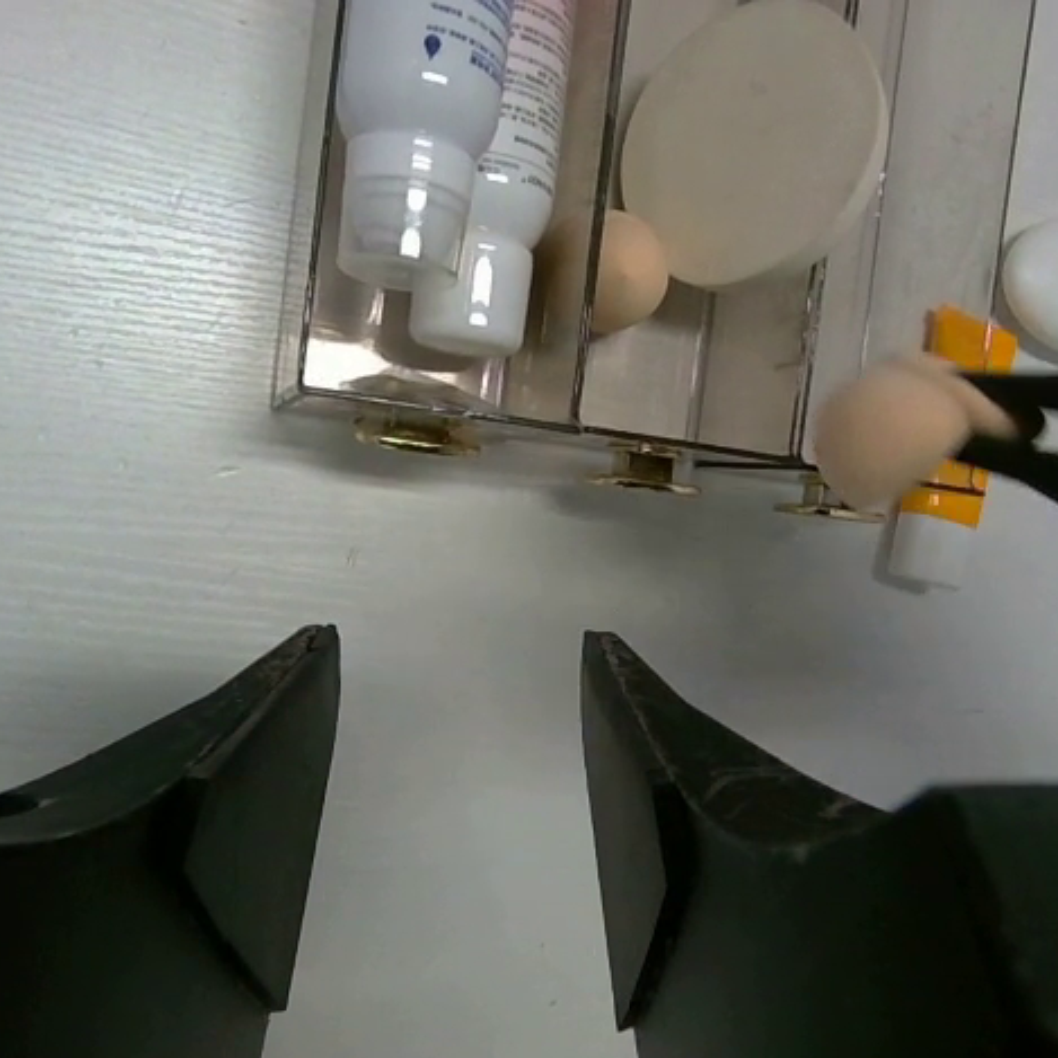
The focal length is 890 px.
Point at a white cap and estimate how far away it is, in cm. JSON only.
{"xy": [407, 181], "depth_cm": 22.0}
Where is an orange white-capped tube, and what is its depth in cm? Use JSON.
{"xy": [939, 517], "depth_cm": 36.5}
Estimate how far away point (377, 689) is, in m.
0.30
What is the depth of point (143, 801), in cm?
7.6
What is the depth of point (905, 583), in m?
0.39
